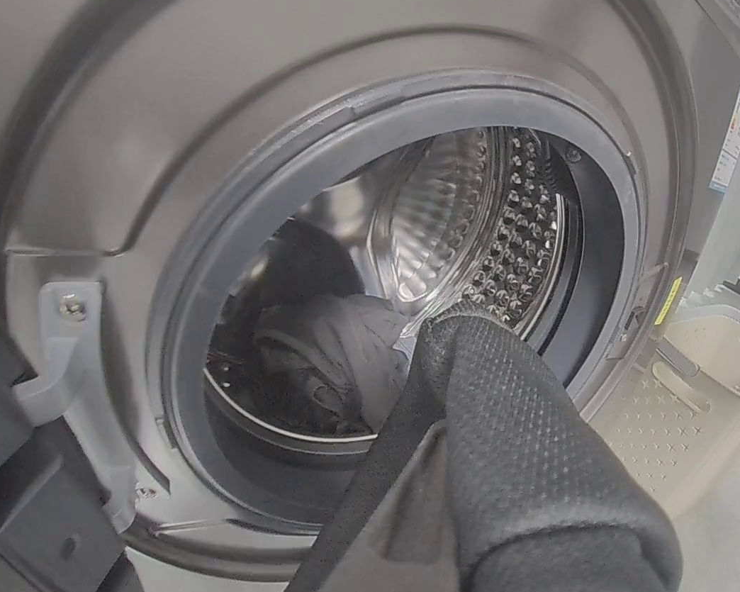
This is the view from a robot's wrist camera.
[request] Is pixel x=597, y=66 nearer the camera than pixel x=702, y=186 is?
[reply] yes
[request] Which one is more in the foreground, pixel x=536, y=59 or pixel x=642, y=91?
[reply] pixel x=536, y=59
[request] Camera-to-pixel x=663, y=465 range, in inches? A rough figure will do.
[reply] 19 inches
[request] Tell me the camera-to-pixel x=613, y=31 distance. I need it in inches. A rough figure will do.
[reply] 5 inches
